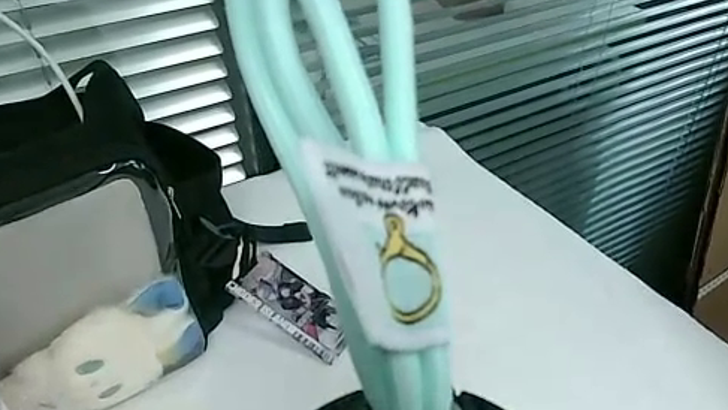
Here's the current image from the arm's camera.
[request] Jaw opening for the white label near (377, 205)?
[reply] 1.7 centimetres or so.
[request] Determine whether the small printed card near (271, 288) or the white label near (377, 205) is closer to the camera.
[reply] The white label, it seems.
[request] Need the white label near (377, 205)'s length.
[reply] I'd guess 3.1 centimetres.
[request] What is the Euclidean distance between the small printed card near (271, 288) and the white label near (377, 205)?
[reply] Somewhere around 42.7 centimetres.
